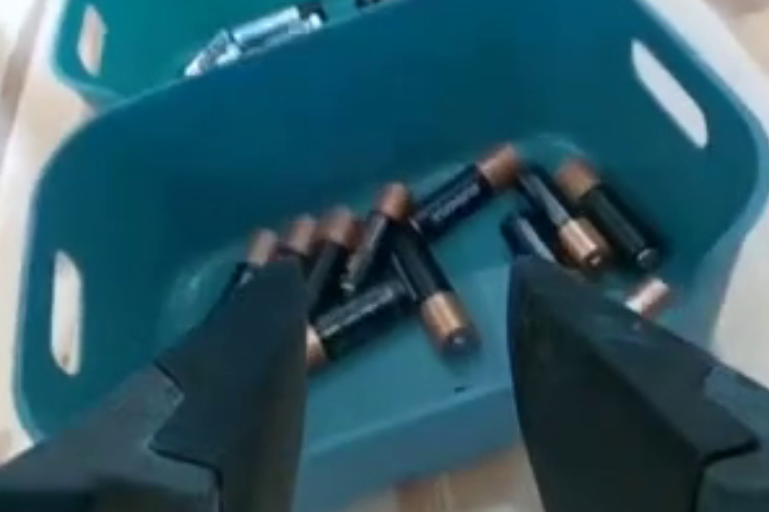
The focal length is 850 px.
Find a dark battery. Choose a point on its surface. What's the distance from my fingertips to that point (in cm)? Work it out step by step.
Where the fingertips would meet: pixel (401, 302), depth ≈ 10.9 cm
Dark battery: pixel (484, 178), depth ≈ 31.5 cm
Forward = object depth - fingertip depth = 31.5 - 10.9 = 20.6 cm
Right of the fingertips ≈ 5.1 cm
Down from the fingertips ≈ -1.1 cm
Straight-line distance = √(forward² + right² + down²) = √(20.6² + 5.1² + (-1.1)²) = 21.3 cm
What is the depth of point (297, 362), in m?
0.092
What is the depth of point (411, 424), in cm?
21.5
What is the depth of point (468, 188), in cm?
31.4
